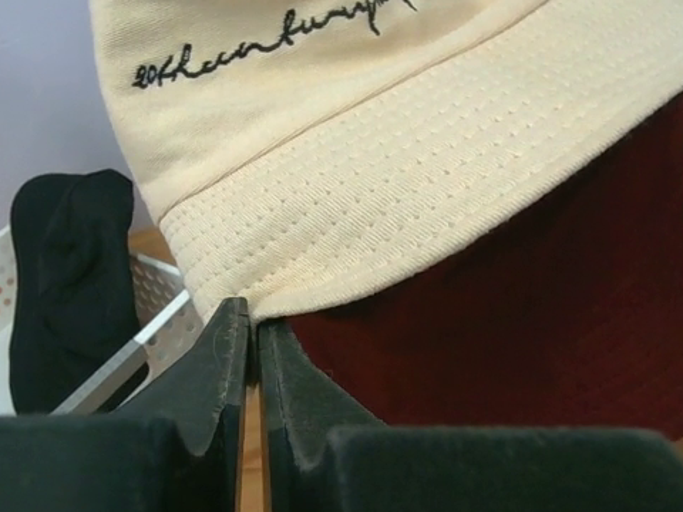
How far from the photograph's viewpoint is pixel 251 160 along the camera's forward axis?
0.160 meters

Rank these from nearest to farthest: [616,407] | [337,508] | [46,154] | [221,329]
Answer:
[337,508]
[221,329]
[616,407]
[46,154]

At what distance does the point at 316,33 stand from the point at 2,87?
19.79 inches

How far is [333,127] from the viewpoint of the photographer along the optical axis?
0.517ft

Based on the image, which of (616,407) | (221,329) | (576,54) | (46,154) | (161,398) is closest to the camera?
(161,398)

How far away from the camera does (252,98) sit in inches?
6.75

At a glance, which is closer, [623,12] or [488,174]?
[488,174]

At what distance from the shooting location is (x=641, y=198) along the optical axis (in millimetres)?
217

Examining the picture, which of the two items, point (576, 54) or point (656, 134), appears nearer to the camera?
point (576, 54)

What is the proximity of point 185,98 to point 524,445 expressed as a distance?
0.159m

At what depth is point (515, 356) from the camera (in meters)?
0.215

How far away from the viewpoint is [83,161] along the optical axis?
24.03 inches

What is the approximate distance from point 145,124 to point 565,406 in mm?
164

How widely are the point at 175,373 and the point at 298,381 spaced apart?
19 millimetres

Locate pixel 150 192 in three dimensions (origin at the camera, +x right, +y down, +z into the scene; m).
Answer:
(-0.056, -0.019, 0.174)

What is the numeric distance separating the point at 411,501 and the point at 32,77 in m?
0.628

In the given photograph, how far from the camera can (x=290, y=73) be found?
0.174m

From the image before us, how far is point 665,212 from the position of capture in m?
0.220

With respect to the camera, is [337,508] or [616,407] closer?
[337,508]

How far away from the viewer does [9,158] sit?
23.34 inches

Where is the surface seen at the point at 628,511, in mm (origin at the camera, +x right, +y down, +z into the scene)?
(15, 13, 34)

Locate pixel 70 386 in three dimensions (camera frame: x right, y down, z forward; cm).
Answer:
(-19.8, 9.5, 42.8)
